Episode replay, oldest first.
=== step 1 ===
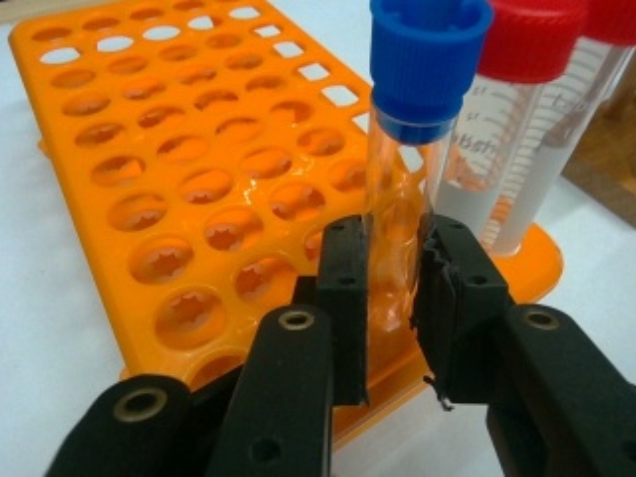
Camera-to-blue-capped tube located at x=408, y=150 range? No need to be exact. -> 61mm
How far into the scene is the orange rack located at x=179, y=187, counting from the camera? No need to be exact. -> 147mm
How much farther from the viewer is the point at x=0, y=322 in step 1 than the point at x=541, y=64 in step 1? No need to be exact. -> 105mm
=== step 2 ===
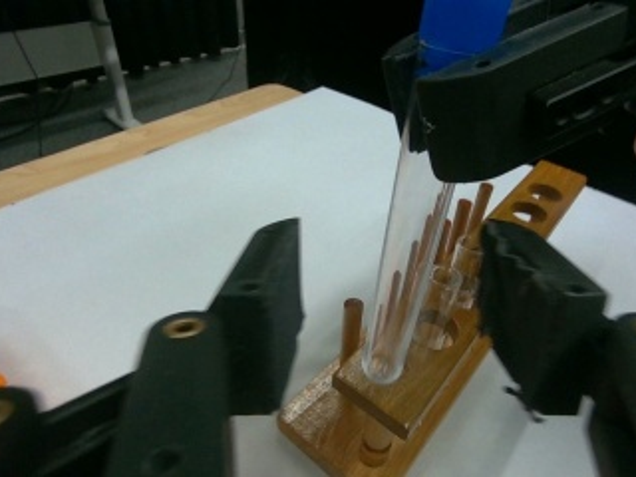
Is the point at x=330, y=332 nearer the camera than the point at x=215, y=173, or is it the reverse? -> the point at x=330, y=332
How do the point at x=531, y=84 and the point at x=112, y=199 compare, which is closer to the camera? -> the point at x=531, y=84
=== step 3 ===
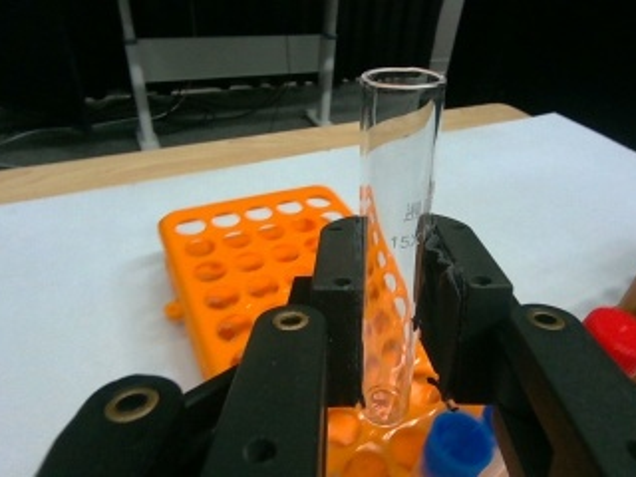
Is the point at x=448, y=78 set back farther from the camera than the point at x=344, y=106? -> no
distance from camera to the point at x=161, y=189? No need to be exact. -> 392mm
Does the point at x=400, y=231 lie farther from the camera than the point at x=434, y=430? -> no
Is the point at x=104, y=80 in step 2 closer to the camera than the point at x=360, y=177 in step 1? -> no
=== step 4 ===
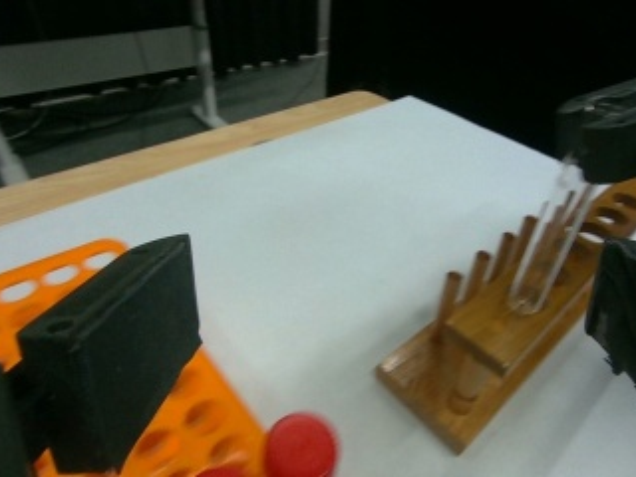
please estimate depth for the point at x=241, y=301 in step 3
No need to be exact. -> 229mm
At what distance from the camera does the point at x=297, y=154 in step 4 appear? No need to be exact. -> 493mm
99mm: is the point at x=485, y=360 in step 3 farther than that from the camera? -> no
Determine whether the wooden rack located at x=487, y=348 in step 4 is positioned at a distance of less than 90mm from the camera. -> no
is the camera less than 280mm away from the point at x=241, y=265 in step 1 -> yes
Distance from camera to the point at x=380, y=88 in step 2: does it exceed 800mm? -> yes
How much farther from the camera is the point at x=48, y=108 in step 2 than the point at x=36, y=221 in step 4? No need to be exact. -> 1493mm
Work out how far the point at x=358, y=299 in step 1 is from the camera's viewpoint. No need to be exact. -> 75mm
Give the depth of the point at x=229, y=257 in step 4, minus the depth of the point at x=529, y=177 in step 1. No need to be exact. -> 251mm
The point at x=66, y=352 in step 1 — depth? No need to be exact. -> 162mm
